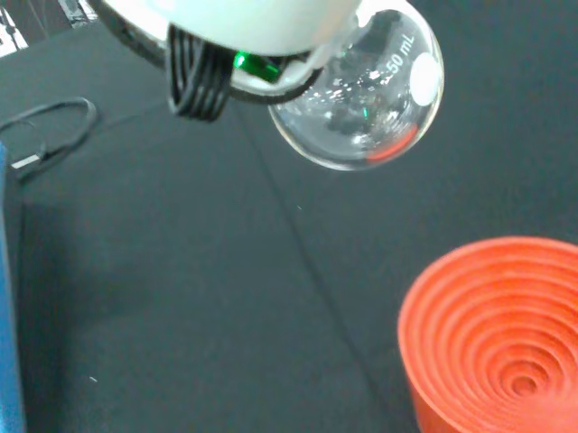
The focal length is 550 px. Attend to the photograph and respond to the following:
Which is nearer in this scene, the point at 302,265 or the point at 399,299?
the point at 399,299

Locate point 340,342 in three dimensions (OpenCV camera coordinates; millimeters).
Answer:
(26, 66, 293)

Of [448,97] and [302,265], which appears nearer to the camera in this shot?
[302,265]

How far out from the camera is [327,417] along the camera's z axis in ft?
0.865

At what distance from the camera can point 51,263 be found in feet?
1.332

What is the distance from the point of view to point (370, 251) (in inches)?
13.19

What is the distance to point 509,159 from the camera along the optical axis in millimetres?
365

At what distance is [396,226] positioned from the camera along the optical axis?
1.132ft

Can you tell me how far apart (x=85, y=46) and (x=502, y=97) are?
544 millimetres

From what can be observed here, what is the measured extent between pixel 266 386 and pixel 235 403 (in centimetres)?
1.8

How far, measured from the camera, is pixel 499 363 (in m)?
0.241

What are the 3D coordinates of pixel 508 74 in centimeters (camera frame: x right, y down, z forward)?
(17.0, -11.3, 43.7)

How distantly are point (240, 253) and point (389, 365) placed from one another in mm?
130

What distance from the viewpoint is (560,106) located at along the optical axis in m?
0.392

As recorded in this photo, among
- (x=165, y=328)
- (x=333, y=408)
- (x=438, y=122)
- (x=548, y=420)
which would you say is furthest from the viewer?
(x=438, y=122)

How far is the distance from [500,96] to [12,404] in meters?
0.381

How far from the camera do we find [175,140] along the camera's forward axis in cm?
49.3

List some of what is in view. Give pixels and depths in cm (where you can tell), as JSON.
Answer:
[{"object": "clear bulb", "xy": [361, 99]}, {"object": "stand", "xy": [501, 348], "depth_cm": 24.3}]
